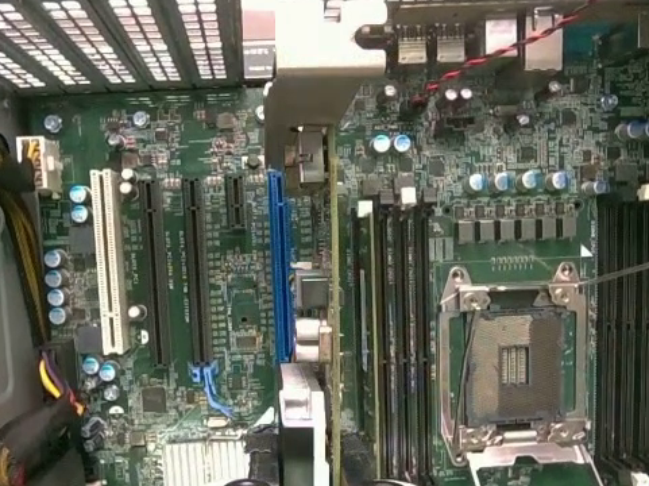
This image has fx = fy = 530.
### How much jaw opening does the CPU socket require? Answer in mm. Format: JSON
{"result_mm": 78}

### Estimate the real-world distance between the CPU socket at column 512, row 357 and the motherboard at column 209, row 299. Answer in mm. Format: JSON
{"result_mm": 155}

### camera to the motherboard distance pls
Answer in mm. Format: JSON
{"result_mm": 261}

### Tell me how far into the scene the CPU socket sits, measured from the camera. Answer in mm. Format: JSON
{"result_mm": 267}

